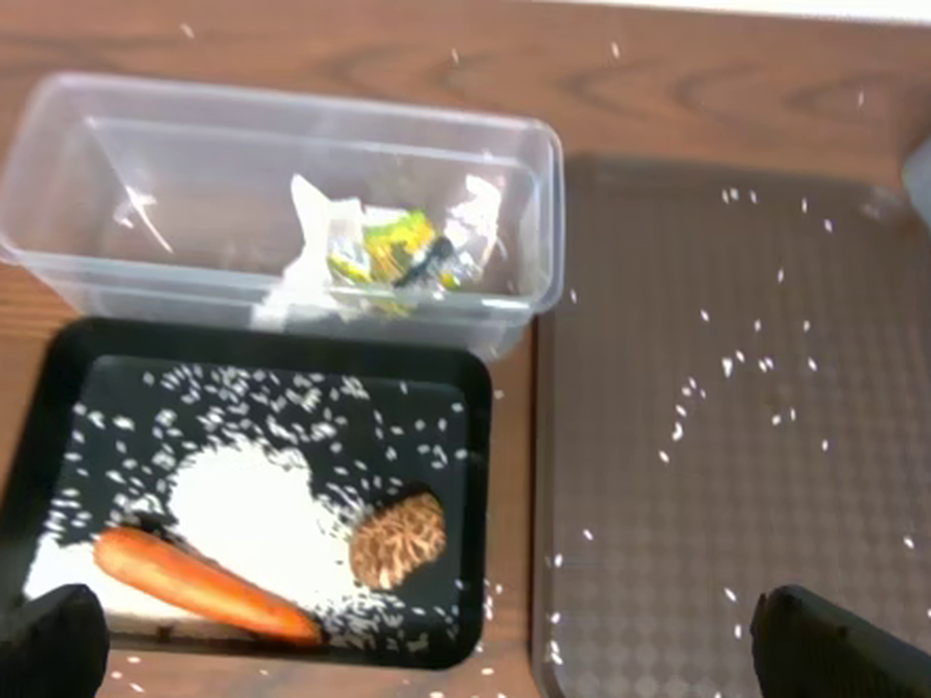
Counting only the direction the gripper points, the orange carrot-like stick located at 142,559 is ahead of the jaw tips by 0.22 m.
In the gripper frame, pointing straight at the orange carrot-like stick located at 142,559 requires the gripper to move down.
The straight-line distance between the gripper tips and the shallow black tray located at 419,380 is 0.36 m.
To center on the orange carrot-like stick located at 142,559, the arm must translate left.
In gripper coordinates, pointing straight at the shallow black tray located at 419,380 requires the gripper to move down.
